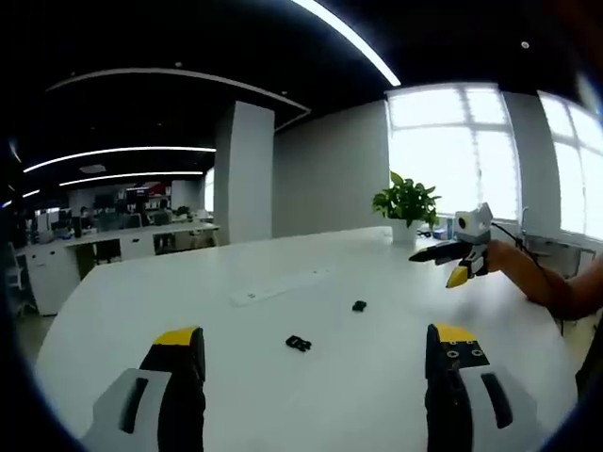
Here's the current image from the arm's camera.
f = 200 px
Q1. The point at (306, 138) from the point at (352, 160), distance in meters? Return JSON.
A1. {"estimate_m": 1.05}

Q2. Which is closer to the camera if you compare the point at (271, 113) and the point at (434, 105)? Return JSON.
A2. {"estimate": "point at (434, 105)"}

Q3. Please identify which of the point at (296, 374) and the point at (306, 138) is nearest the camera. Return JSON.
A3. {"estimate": "point at (296, 374)"}

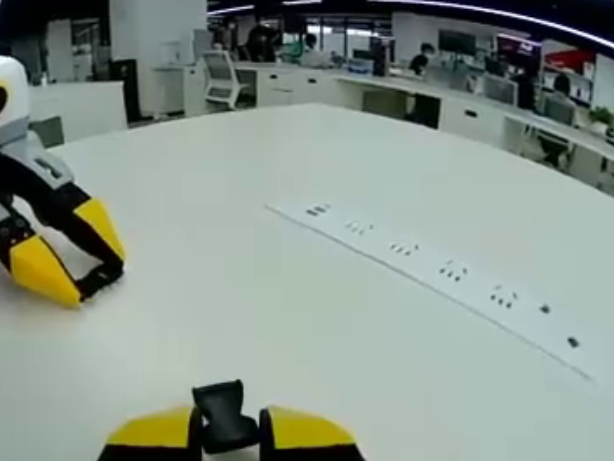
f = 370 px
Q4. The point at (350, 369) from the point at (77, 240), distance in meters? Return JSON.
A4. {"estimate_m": 0.19}

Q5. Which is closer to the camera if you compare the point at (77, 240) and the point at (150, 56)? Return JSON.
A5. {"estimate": "point at (77, 240)"}

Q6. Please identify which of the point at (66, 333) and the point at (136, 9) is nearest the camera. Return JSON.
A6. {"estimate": "point at (66, 333)"}

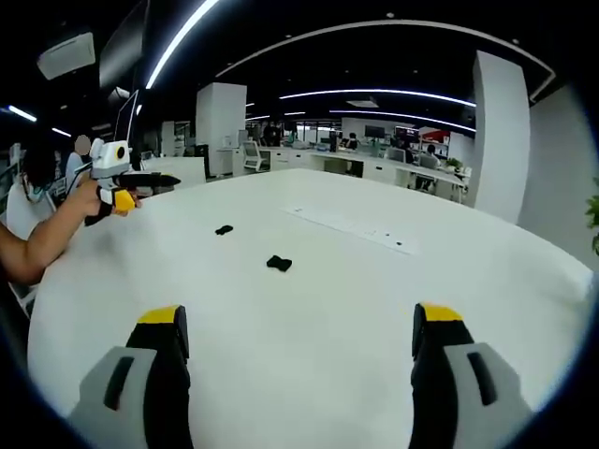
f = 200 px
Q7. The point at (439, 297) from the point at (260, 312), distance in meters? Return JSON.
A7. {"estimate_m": 0.21}

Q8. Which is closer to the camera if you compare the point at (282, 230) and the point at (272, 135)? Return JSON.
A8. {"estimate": "point at (282, 230)"}

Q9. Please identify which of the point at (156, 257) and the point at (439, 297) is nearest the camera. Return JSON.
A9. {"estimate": "point at (439, 297)"}

